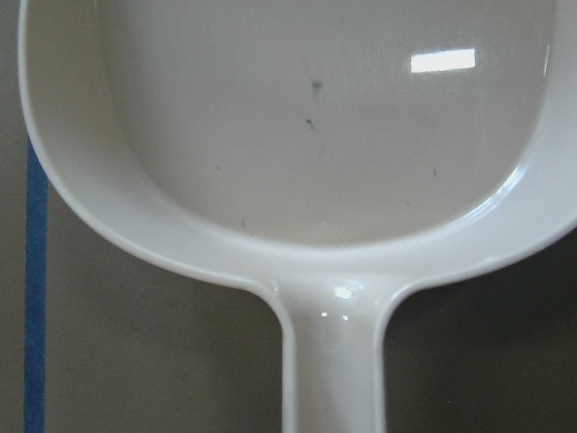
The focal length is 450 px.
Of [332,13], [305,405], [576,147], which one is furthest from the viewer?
[332,13]

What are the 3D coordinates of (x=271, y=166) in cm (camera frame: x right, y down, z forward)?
(-0.7, -2.2, 19.9)

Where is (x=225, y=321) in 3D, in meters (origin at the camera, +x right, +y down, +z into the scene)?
(-0.028, 0.048, 0.204)

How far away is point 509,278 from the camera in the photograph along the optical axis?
196 millimetres

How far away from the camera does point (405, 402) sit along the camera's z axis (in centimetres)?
19.6

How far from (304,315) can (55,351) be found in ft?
0.437

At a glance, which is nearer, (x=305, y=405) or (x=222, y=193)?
(x=305, y=405)

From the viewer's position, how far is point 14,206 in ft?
0.699

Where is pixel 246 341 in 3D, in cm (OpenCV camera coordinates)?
(-1.9, 5.6, 20.3)

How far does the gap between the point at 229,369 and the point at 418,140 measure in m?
0.131

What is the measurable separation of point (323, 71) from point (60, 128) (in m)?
0.111

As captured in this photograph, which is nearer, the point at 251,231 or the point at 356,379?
the point at 356,379

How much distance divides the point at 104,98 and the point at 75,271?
0.261ft

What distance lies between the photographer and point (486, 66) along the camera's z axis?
196 millimetres

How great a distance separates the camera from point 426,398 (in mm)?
196

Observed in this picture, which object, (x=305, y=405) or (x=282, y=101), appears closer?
(x=305, y=405)

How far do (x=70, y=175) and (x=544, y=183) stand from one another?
18.8 cm

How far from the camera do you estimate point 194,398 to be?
20.3 cm

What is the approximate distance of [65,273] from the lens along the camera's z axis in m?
0.210

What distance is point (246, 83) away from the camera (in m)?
0.201

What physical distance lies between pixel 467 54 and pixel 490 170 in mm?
52

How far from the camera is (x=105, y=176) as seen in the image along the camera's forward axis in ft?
0.621

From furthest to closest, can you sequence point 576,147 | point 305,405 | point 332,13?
point 332,13
point 576,147
point 305,405
